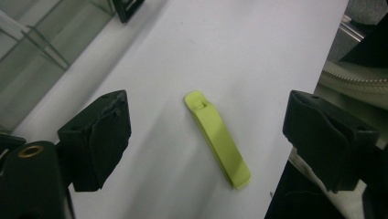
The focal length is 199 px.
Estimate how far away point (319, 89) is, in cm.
20.6
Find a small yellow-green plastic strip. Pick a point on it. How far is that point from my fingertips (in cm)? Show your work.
Where the fingertips would meet: at (212, 121), depth ≈ 11.2 cm
Small yellow-green plastic strip: at (218, 137), depth ≈ 12.2 cm
Forward = object depth - fingertip depth = 12.2 - 11.2 = 1.0 cm
Right of the fingertips ≈ 0.5 cm
Down from the fingertips ≈ 1.1 cm
Straight-line distance = √(forward² + right² + down²) = √(1.0² + 0.5² + 1.1²) = 1.6 cm
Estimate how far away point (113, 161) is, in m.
0.081
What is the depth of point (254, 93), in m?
0.143
